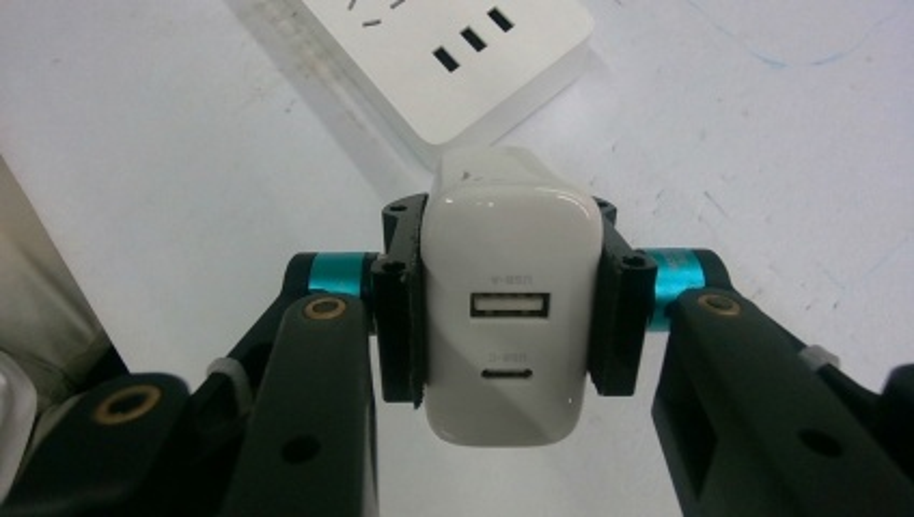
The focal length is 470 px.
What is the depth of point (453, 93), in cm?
18.3
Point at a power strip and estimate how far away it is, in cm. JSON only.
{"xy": [462, 63], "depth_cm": 18.6}
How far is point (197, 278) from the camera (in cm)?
20.4
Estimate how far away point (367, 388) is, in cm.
6.0
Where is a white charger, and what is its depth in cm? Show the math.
Pixel: (511, 222)
Edge pixels: (427, 297), (591, 297)
Apparent size = 591 − 427 = 164 px
Actual size ≈ 3.2 cm
Depth = focal length × actual size / apparent size = 470 × 3.2 / 164 = 9.2 cm
